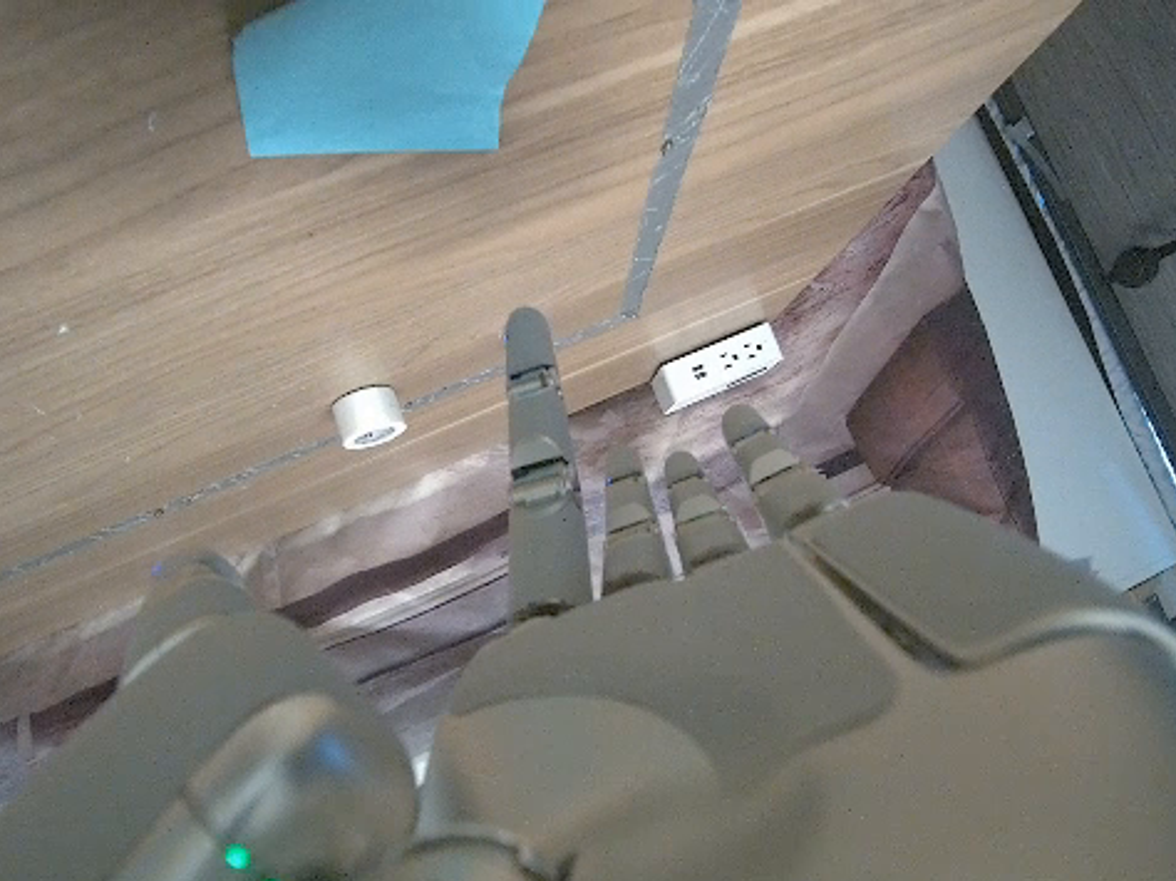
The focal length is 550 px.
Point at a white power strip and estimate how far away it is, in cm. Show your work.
Location: (738, 358)
Opposite edges: (655, 394), (775, 341)
Span in pixels = √((775 - 655)² + (394 - 341)²) = 131 px
Actual span ≈ 14.7 cm
Depth = focal length × actual span / span in pixels = 550 × 14.7 / 131 = 61.7 cm
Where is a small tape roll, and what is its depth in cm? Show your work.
Location: (370, 420)
Opposite edges: (339, 427), (400, 407)
Span in pixels = √((400 - 339)² + (427 - 407)²) = 64 px
Actual span ≈ 3.9 cm
Depth = focal length × actual span / span in pixels = 550 × 3.9 / 64 = 33.5 cm
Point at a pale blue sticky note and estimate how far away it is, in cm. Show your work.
Location: (370, 75)
Opposite edges: (236, 78), (509, 78)
Span in pixels = 509 - 236 = 273 px
Actual span ≈ 7.1 cm
Depth = focal length × actual span / span in pixels = 550 × 7.1 / 273 = 14.3 cm
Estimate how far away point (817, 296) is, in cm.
67.3
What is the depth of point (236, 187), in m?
0.166
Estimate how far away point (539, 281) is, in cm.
30.7
